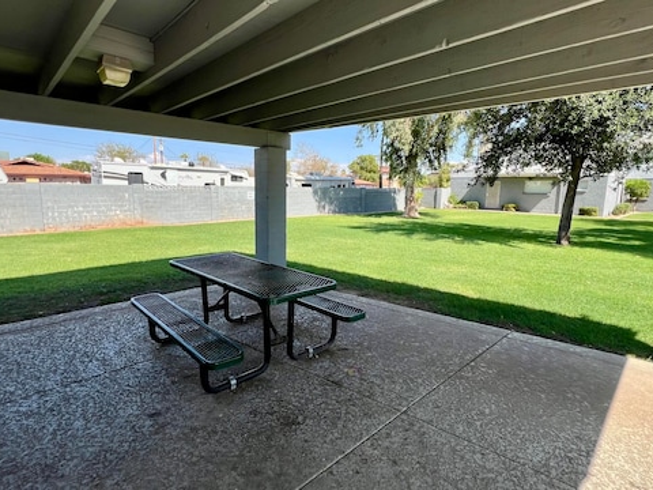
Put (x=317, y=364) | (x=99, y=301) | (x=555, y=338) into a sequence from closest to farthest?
(x=317, y=364), (x=555, y=338), (x=99, y=301)

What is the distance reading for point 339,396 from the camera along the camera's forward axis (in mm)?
2620

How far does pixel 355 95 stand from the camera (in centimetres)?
342

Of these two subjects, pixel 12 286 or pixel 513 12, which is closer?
pixel 513 12

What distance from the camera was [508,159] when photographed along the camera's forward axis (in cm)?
1096

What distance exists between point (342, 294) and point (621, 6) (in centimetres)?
401

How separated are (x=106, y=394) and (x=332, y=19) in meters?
2.90

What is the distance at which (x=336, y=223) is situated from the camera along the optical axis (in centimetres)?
1555

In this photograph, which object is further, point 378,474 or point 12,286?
point 12,286

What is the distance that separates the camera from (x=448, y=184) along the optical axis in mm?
28373

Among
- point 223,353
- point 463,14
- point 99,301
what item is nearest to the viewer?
point 463,14

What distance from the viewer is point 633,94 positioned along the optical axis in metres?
8.42

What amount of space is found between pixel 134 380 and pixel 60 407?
18.7 inches

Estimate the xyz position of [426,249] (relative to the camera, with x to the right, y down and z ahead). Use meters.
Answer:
(2.58, 0.12, 9.54)

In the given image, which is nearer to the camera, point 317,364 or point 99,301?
point 317,364

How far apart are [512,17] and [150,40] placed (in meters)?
2.49

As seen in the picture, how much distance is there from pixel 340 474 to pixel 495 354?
6.85 ft

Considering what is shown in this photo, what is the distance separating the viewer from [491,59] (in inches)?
101

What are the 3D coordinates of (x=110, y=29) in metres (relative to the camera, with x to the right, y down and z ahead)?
(-1.54, -1.54, 2.55)

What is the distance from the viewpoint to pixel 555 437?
7.40 ft

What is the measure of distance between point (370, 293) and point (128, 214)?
1140 cm

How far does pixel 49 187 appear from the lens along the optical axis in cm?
1141

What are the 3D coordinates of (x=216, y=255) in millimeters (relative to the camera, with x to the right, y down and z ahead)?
(-1337, 123, 4390)
